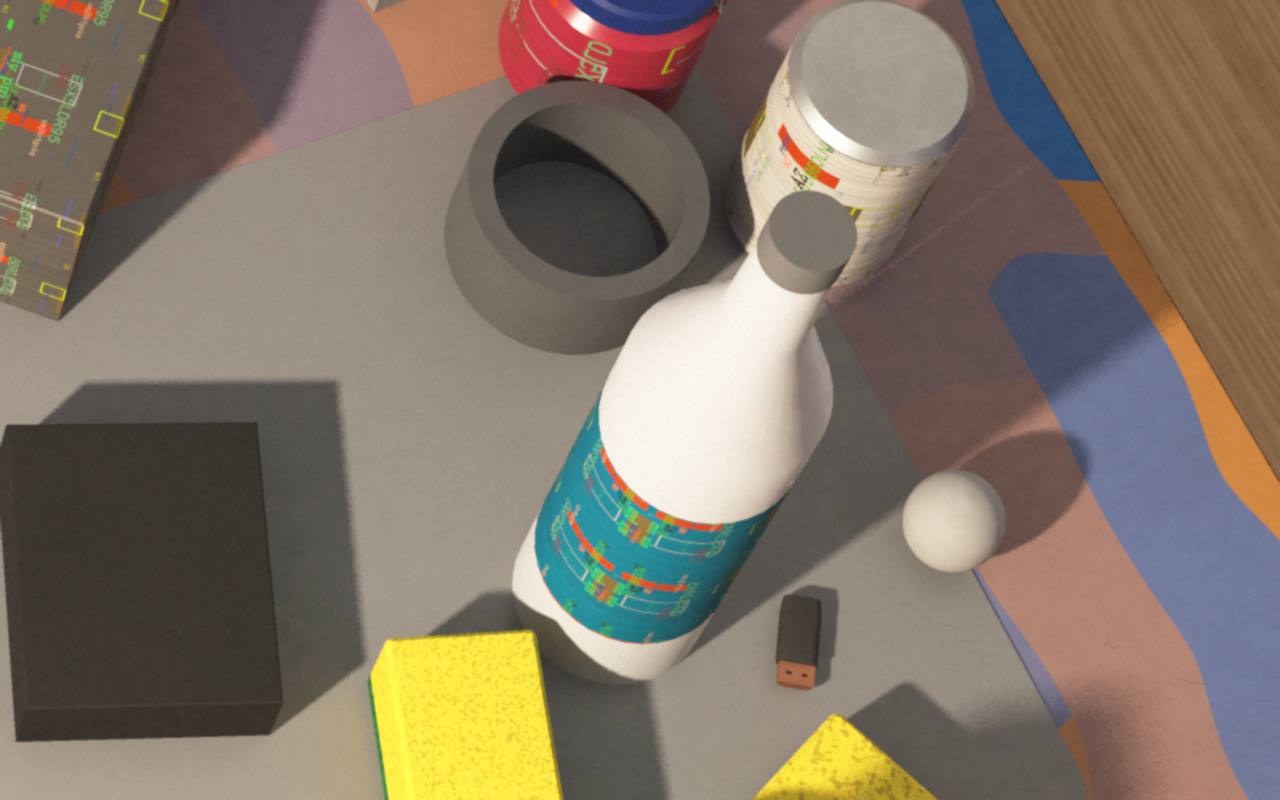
Tell me the distance from the camera to the plug at <798, 641>.
About 1.9m
Tell me the distance from the camera to the box at <138, 581>.
About 1.8m
Tell me the distance from the camera to the ball at <954, 521>.
About 1.9m
